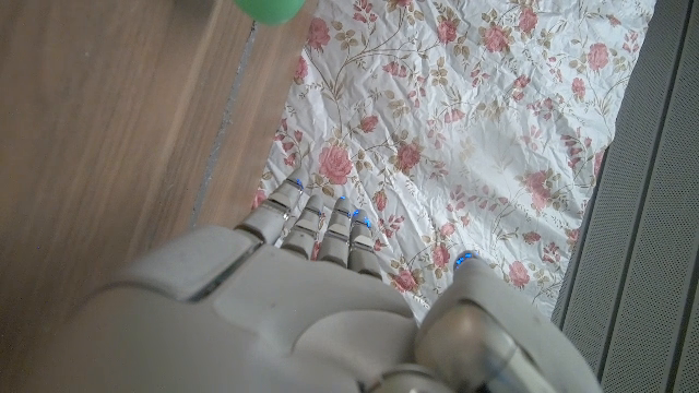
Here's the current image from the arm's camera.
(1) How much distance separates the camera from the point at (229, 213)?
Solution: 39.2 cm
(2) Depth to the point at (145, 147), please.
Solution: 16.8 cm
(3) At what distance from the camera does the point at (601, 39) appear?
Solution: 62.9 cm
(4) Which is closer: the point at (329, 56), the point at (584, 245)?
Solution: the point at (329, 56)
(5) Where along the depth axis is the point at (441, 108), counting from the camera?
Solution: 58.2 cm
